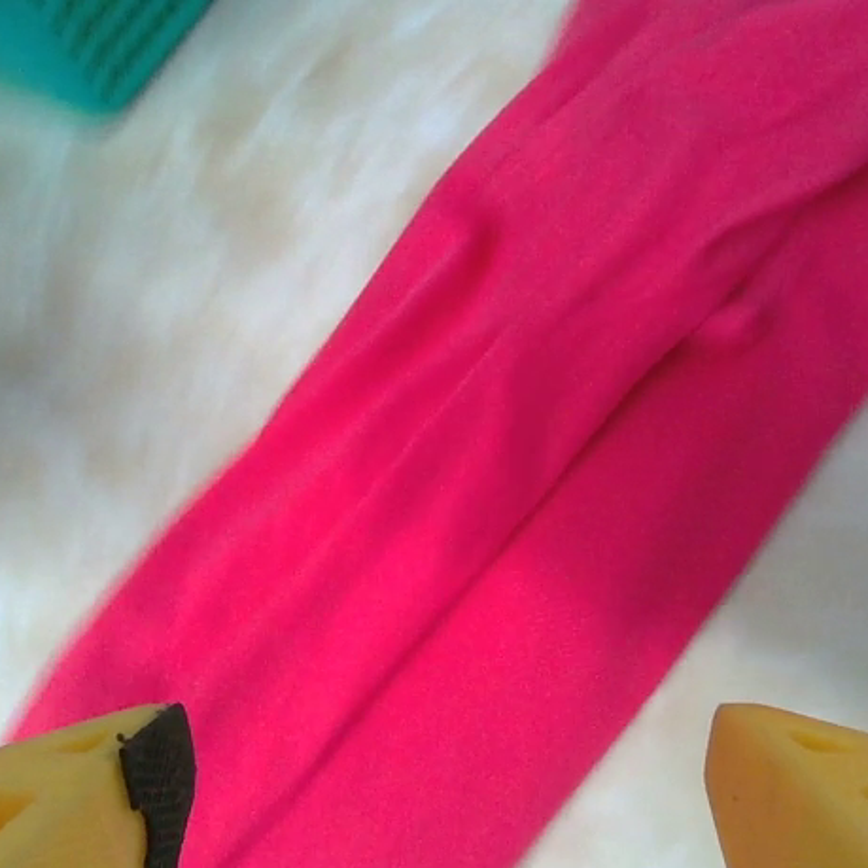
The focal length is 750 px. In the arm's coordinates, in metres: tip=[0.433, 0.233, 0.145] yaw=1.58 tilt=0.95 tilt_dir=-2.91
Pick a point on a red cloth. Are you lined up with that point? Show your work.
Red cloth: at (623, 329)
Spot straight below the gripper: (583, 789)
Error right in the picture: about 0.028 m
Error up in the picture: about 0.124 m
Picture right, in the arm's axes = (cos(yaw), sin(yaw)) = (cos(1.58), sin(1.58)) = (-0.009, 1.000)
Picture up, in the arm's axes = (-sin(yaw), cos(yaw)) = (-1.000, -0.009)
Move = error right * picture right + error up * picture up = 0.028 * (-0.009, 1.000) + 0.124 * (-1.000, -0.009) = (-0.124, 0.027) m
New position = tip + move = (0.433, 0.233) + (-0.124, 0.027) = (0.309, 0.260) m
Distance to move = sqrt((-0.124)^2 + 0.027^2) = 0.127 m
Lined up (within 0.02 m)? 0.127 >= 0.02, so no
